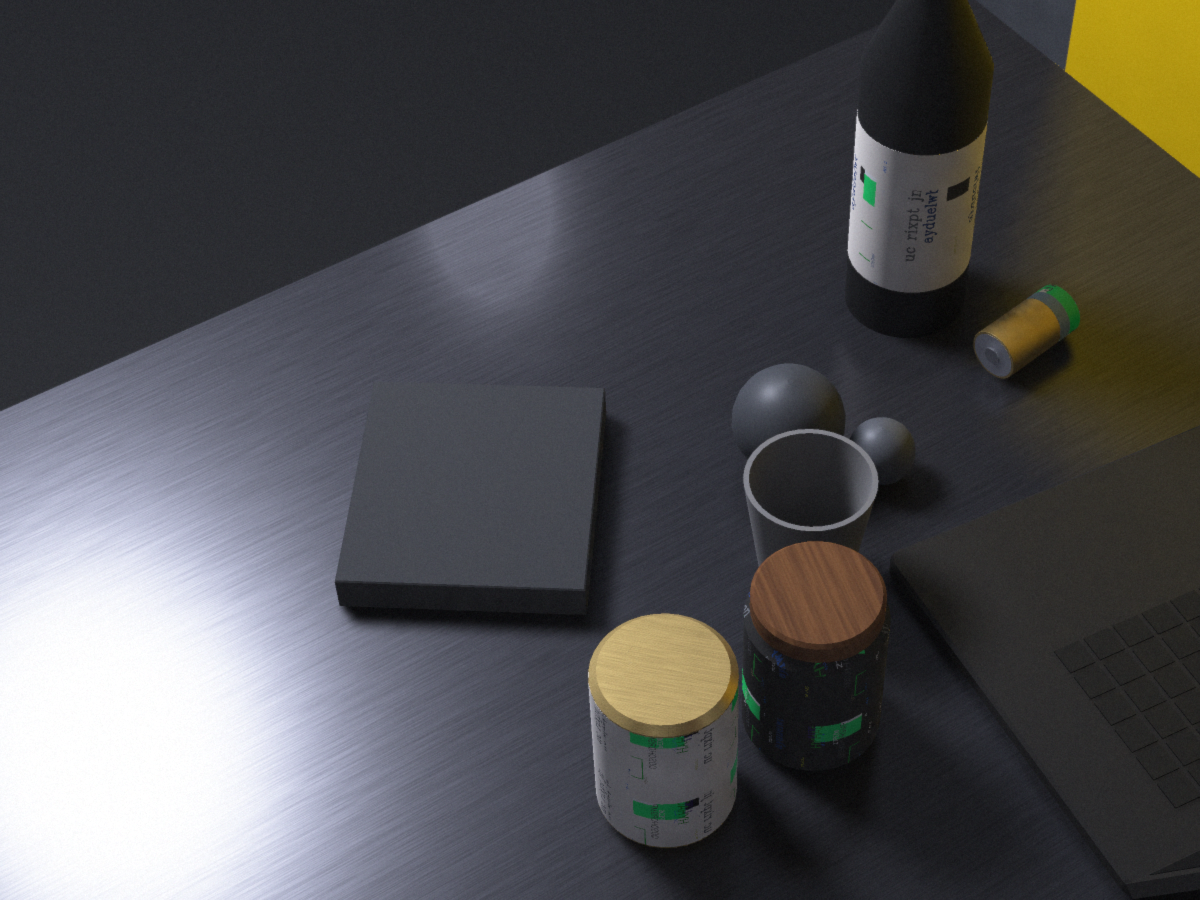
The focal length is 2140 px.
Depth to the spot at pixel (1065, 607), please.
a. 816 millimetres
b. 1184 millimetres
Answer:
b
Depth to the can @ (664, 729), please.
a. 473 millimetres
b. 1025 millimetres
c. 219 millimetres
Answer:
b
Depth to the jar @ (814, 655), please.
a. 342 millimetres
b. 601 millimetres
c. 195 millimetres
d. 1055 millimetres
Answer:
d
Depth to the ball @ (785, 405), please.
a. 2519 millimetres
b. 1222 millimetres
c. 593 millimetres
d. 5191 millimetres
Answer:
b
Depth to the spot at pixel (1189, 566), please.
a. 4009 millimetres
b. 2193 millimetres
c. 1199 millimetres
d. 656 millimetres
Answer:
c
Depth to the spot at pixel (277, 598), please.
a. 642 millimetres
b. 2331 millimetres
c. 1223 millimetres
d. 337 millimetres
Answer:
c
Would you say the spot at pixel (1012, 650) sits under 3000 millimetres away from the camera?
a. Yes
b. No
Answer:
a
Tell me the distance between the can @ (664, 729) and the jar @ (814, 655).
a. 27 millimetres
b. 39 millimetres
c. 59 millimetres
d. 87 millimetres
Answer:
d
